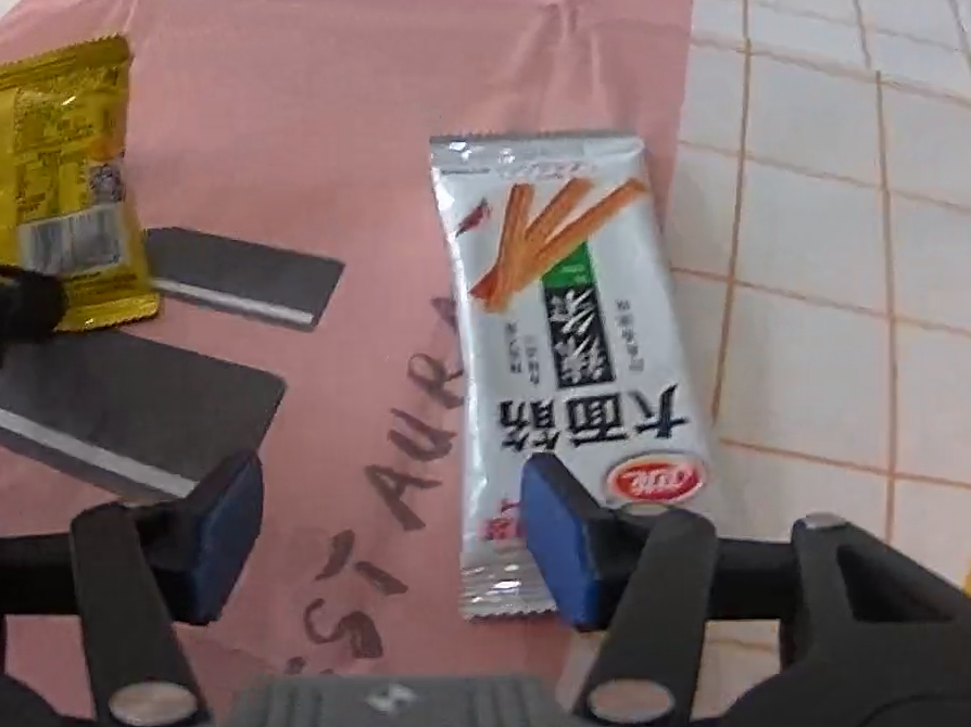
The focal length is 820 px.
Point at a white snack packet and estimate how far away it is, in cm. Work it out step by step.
Pixel: (571, 341)
Edges: (468, 377), (687, 362)
Size in pixels = √((687 − 468)² + (377 − 362)²) = 220 px
Physical size ≈ 5.2 cm
Depth = focal length × physical size / size in pixels = 820 × 5.2 / 220 = 19.4 cm
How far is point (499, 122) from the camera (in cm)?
25.2
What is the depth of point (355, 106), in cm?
26.5
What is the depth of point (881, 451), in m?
0.171
